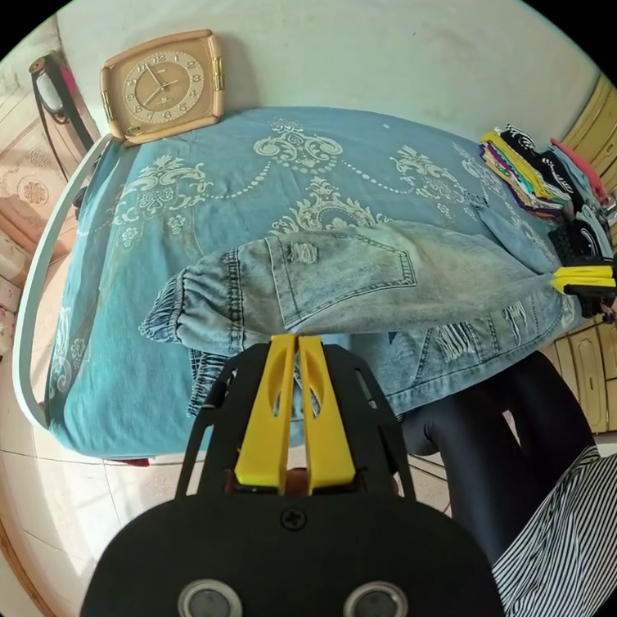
| point x=278, y=185 to point x=103, y=381 depth separation | 9.1 in |
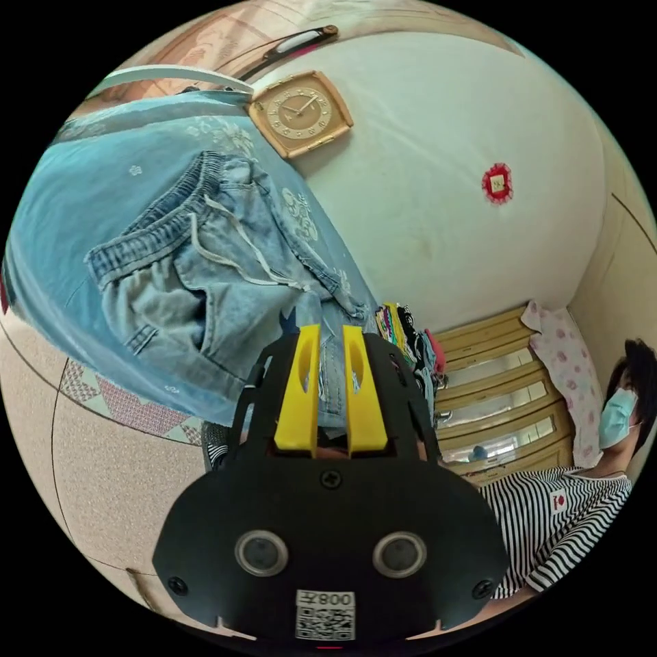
| point x=477, y=278 to point x=295, y=243 depth separation | 33.0 in |
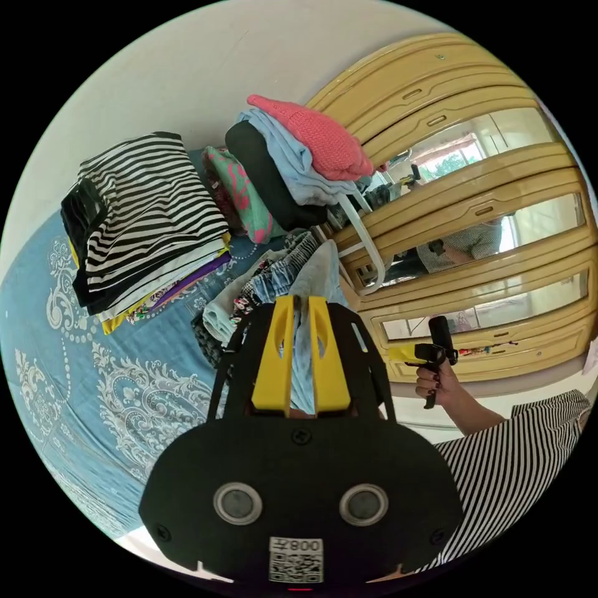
| point x=343, y=185 to point x=179, y=292 depth separation | 3.4 in |
